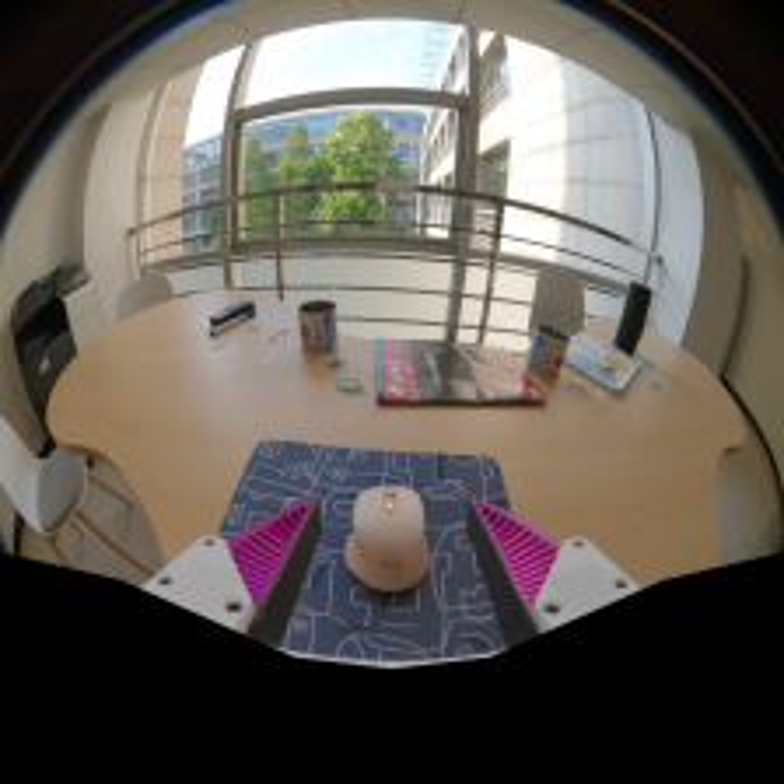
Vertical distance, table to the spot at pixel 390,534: 5 cm
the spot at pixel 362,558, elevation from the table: 3 cm
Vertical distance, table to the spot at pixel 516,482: 0 cm
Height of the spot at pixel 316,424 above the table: 0 cm
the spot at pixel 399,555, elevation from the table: 4 cm
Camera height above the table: 27 cm
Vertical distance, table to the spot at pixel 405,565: 3 cm
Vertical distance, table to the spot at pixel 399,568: 3 cm
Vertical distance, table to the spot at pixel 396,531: 5 cm
